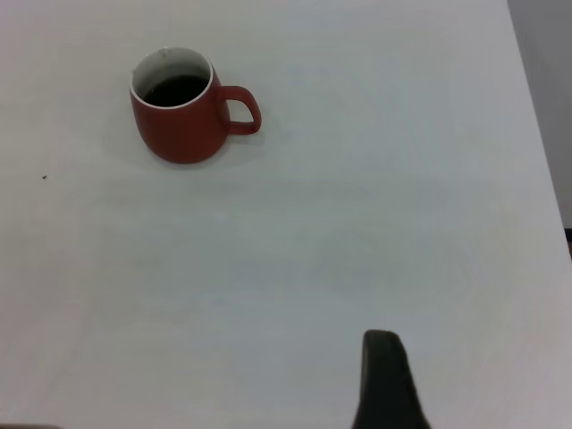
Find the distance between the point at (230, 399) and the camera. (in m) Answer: 0.461 m
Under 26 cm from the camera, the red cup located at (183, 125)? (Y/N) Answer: N
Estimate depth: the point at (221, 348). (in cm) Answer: 48.1 cm
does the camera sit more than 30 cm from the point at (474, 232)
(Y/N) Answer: Y
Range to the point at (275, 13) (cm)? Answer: 68.4 cm
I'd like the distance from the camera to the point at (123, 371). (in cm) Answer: 47.1 cm
